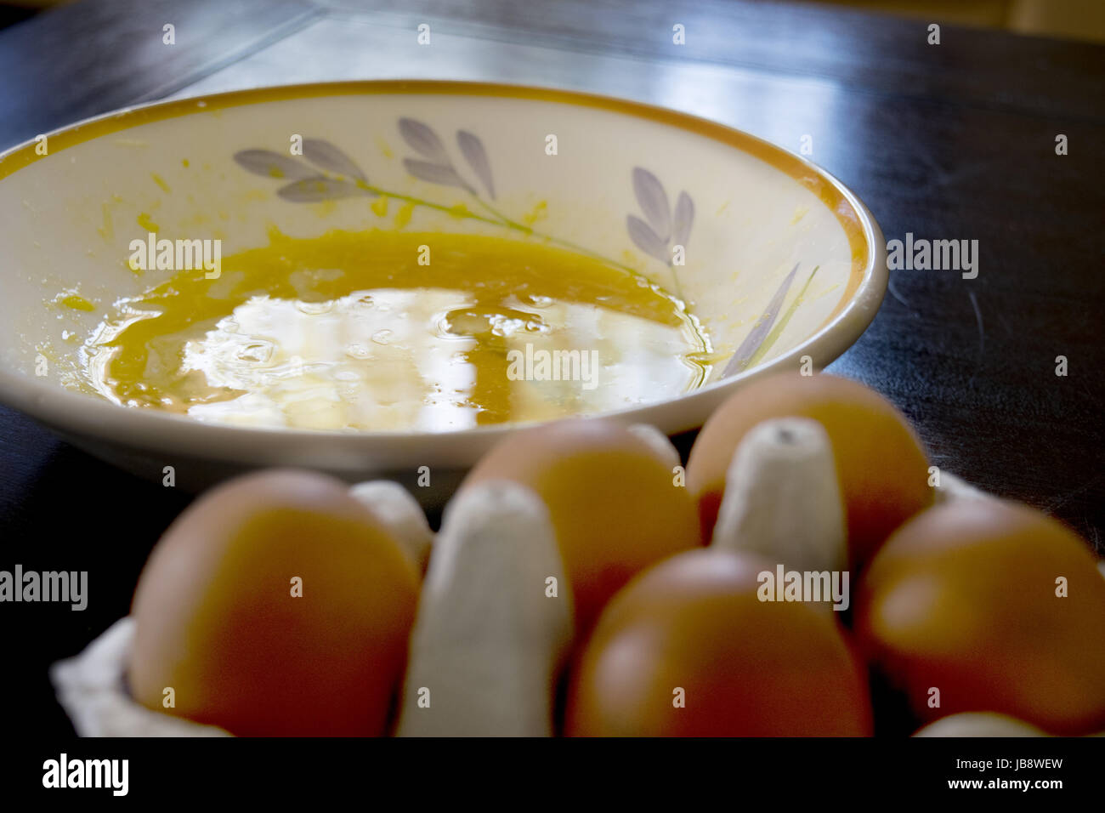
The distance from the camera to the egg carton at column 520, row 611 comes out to 9 inches.
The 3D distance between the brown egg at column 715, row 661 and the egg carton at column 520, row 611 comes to 1 inch.
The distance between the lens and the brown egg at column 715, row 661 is 9 inches.
